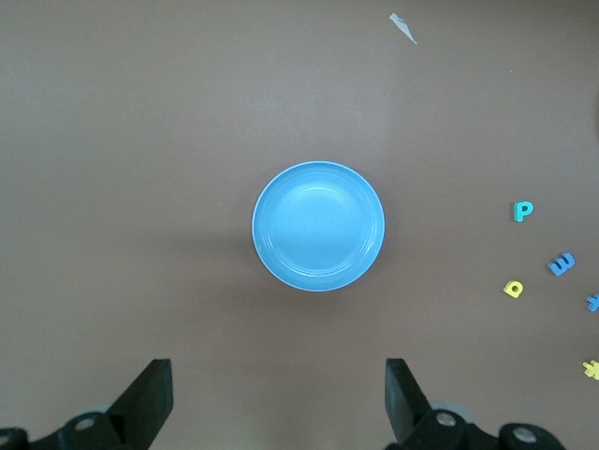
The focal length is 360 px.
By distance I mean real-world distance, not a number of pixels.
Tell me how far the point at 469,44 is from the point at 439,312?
1.352 ft

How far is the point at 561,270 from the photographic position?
58.0 centimetres

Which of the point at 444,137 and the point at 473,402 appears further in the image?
the point at 473,402

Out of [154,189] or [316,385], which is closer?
[154,189]

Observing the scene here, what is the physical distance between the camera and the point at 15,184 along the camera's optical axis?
54.8 centimetres

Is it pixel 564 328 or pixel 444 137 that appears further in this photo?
pixel 564 328

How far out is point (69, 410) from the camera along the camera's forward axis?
61.0cm

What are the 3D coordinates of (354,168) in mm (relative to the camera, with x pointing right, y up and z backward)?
(79, 92, -553)

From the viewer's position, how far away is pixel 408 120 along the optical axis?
54.2 centimetres

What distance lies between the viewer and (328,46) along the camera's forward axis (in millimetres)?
524

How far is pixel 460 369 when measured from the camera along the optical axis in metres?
0.610

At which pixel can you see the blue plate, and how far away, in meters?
(318, 226), 0.559 meters

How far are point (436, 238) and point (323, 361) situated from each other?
0.895 feet

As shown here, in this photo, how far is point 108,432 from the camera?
10.0cm

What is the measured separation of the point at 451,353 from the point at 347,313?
0.191 m

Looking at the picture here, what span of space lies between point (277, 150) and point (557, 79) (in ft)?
1.410

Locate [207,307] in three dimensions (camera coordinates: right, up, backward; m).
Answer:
(-0.153, -0.126, -0.584)

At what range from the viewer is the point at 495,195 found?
56.3cm
